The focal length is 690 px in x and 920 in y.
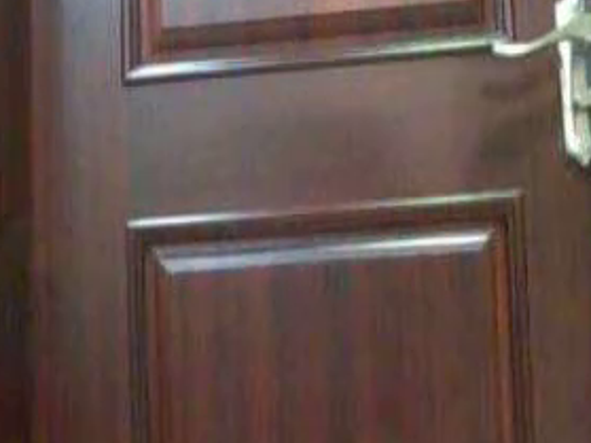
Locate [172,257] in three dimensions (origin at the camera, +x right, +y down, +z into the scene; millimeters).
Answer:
(-136, 31, 756)

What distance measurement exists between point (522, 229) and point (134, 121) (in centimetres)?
43.3

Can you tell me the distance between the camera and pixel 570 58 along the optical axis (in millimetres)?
747

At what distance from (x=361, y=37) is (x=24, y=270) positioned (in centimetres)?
41.3

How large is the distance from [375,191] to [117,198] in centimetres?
28.5

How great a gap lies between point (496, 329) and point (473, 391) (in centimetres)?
5.5

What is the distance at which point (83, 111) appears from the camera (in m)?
0.781

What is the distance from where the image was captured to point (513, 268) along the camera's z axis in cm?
73.7

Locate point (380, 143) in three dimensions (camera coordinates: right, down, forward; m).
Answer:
(0.091, -0.063, 0.761)

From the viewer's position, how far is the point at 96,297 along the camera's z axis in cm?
75.3

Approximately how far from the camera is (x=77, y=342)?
0.747 meters

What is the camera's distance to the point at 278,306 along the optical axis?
744mm

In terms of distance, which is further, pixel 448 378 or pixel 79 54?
pixel 79 54

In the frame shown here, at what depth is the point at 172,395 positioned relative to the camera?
73.6 centimetres

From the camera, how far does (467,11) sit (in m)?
0.776

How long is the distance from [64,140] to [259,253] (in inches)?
9.46

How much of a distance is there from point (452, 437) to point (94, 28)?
0.521 m

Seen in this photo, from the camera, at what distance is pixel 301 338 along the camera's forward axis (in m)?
0.738

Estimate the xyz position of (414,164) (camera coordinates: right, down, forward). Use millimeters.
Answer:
(127, -45, 757)

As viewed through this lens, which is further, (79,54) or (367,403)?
(79,54)
